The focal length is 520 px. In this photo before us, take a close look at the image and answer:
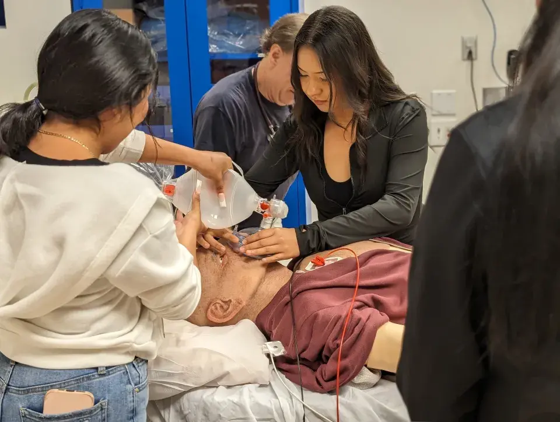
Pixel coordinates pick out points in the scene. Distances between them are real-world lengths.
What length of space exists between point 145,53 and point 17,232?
0.36m

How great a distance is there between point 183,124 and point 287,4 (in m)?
0.70

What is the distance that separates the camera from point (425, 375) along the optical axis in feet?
1.99

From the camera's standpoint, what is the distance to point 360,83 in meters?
1.38

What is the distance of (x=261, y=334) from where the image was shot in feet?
4.12

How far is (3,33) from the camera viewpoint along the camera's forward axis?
7.29 feet

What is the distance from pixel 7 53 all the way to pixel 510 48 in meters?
2.30

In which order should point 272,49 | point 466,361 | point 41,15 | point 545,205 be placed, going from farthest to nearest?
point 41,15 → point 272,49 → point 466,361 → point 545,205

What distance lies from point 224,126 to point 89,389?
1.16 metres

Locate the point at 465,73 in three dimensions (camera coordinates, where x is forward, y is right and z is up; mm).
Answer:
(2508, 897, 662)

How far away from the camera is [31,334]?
872 millimetres

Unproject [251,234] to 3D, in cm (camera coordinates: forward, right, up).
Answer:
(148, -8, -7)

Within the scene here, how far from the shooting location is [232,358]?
1.14 meters

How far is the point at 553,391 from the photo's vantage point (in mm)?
546

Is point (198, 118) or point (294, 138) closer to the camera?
point (294, 138)

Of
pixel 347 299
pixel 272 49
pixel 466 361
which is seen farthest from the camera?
pixel 272 49

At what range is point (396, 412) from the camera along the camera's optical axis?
41.8 inches

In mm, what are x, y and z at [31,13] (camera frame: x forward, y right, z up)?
(2229, -1067, 846)

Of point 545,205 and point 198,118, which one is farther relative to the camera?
point 198,118

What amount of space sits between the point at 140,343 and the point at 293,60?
2.91 ft

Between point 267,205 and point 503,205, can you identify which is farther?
point 267,205

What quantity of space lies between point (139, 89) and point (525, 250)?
2.14 feet

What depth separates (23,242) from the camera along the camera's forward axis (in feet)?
2.70
